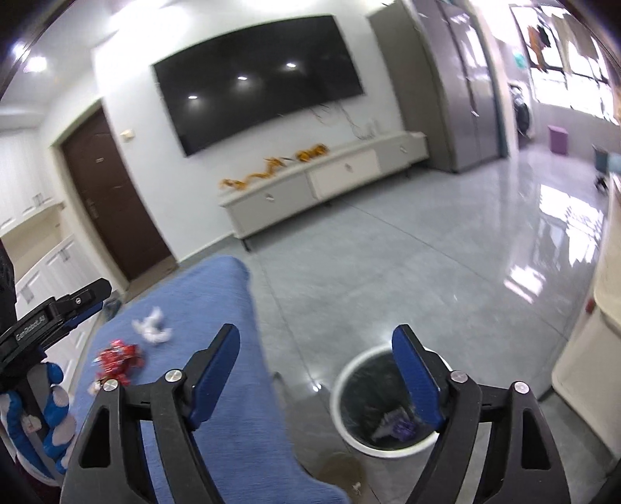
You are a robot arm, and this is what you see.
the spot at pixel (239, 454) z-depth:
0.6 feet
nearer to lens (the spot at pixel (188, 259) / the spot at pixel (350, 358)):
the spot at pixel (350, 358)
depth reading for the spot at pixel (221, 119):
4.6 feet
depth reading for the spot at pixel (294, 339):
3.0 feet
